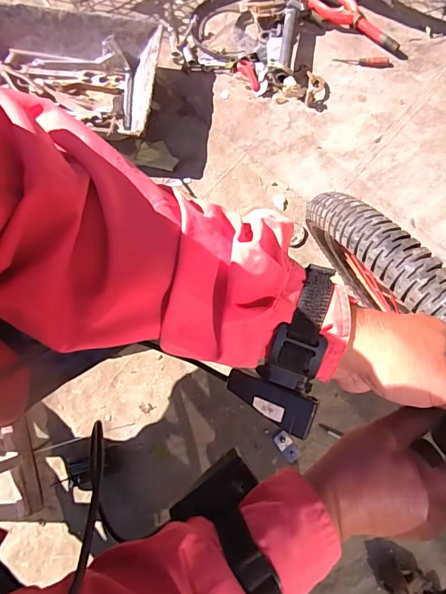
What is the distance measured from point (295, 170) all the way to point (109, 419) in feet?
2.095

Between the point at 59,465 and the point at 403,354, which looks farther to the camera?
the point at 59,465

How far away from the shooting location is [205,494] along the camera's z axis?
340 mm

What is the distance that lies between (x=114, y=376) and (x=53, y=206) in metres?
0.624

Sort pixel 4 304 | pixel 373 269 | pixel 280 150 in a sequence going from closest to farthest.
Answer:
1. pixel 4 304
2. pixel 373 269
3. pixel 280 150

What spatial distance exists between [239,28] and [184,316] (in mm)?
1025

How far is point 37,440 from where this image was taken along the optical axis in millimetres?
774

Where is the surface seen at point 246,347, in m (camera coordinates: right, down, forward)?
(0.017, 0.032, 0.273)

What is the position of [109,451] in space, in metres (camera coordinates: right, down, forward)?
(-0.191, 0.261, 0.760)

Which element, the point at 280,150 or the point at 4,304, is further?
the point at 280,150

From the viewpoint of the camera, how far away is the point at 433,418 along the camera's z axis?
31.7cm

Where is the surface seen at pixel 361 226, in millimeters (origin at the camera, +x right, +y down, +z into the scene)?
(146, -76, 403)

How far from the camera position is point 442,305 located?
0.333m

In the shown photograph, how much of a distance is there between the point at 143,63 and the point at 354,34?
0.549 meters

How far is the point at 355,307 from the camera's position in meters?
0.283

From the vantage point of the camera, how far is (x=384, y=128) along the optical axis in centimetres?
89.8

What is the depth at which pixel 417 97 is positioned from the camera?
91.4 centimetres

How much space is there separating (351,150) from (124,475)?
32.15 inches

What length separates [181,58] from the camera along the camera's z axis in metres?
0.967

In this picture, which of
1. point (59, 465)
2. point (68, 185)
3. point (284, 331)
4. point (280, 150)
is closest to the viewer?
point (68, 185)

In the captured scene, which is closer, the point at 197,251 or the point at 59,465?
the point at 197,251

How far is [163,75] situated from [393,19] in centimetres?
63.0

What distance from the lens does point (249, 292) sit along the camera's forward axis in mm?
256
